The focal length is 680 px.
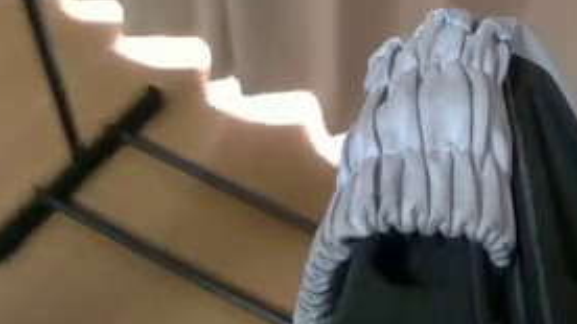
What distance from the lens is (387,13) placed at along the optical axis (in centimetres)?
97.1

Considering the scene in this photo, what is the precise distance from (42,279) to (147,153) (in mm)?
244

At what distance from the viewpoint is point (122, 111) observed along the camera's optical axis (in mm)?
1243

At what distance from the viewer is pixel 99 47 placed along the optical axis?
4.402 feet

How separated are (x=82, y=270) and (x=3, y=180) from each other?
8.62 inches

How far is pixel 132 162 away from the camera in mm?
1196

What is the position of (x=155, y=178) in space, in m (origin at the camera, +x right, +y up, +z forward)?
(-0.208, -0.024, 1.175)

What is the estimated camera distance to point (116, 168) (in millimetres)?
1193

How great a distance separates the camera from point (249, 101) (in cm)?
124.4

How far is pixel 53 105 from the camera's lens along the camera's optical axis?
126.5 centimetres

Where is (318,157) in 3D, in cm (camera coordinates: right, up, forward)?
(5.4, 0.8, 118.0)

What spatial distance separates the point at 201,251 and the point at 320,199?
0.199 m

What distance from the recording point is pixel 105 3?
1.296 m

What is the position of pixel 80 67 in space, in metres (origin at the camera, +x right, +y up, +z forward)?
(-0.366, 0.173, 1.316)

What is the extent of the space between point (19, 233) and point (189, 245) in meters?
0.249

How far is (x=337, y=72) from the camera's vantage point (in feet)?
3.516

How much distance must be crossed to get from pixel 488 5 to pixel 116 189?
658 millimetres

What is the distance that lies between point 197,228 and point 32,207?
0.252 metres
